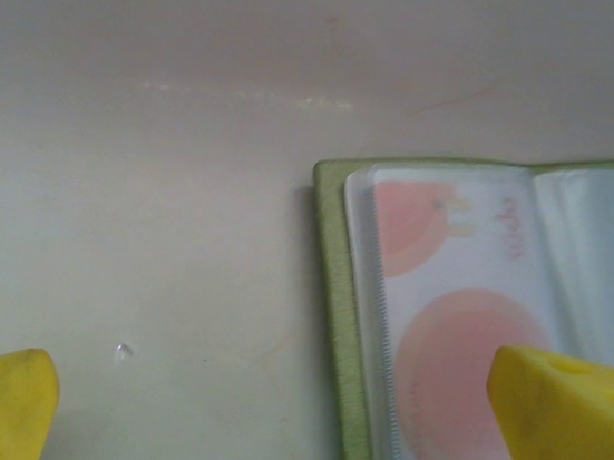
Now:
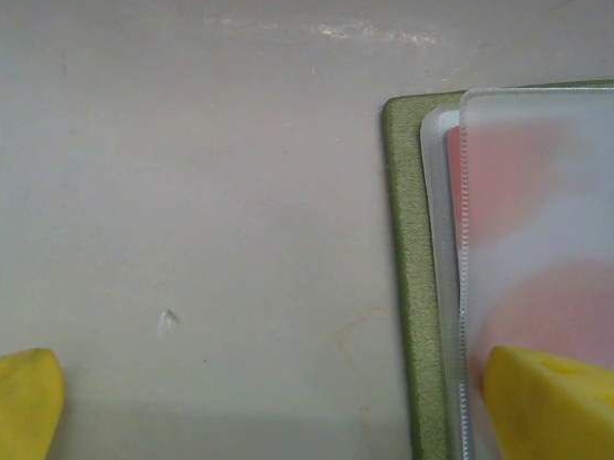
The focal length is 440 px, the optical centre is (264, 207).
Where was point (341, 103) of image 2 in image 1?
[278, 162]
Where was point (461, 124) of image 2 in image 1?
[375, 183]
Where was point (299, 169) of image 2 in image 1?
[243, 216]
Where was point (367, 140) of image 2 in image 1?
[299, 193]
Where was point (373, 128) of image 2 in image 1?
[304, 184]
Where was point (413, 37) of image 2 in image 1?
[335, 113]
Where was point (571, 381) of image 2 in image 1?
on the gripper
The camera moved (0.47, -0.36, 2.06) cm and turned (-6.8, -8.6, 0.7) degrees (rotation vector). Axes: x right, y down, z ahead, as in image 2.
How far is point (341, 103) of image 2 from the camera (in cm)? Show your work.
In image 1: (278, 162)
Lens distortion: small
Without the rotation = (278, 162) rotated by (6.8, 8.6, -0.7) degrees = (345, 106)
Parallax in x = 345 - 341 = 4 px, too small to triangulate
Depth ≈ 10.8 cm
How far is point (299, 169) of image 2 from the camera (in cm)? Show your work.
In image 1: (243, 216)
Lens distortion: small
Without the rotation = (243, 216) rotated by (6.8, 8.6, -0.7) degrees = (309, 163)
Parallax in x = 309 - 299 = 10 px
Pixels from centre = 309 - 264 = 45 px
Depth = (focal length * move right - pixels from centre * move ahead) / parallax = (440 * 0.47 - 45 * 2.06) / 10 = (206.8 - 92.7) / 10 = 114.1 / 10 = 11.4 cm
